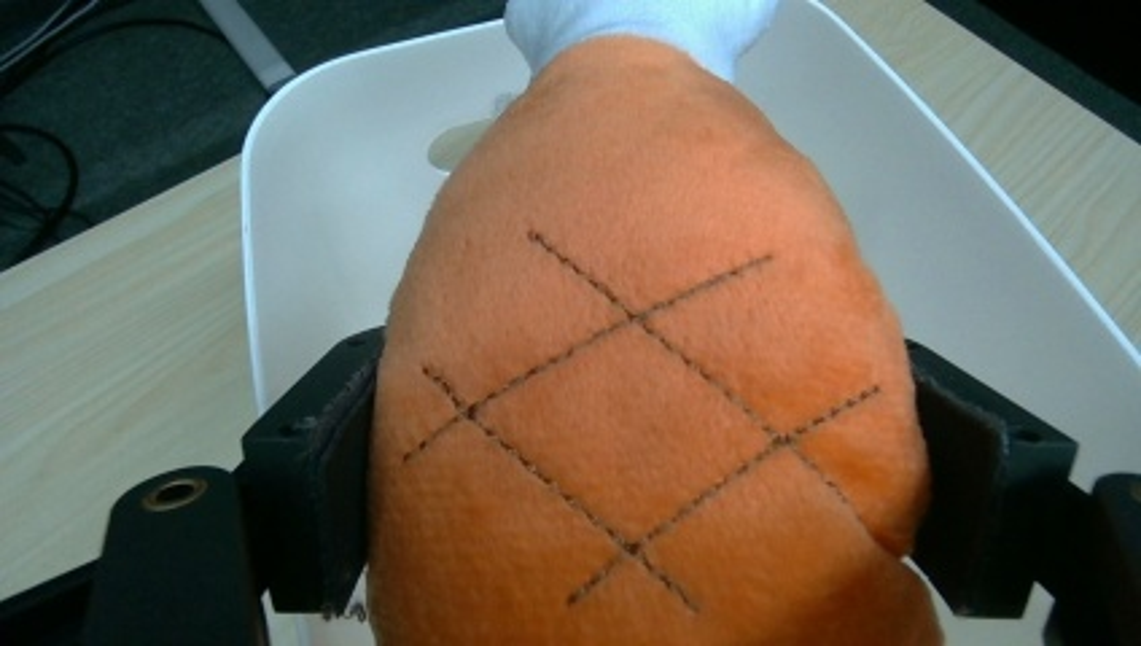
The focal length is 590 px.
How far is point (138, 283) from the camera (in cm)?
29.7
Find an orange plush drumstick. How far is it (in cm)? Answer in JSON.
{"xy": [647, 391], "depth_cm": 6.2}
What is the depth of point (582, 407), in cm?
6.3
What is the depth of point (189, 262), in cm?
30.3
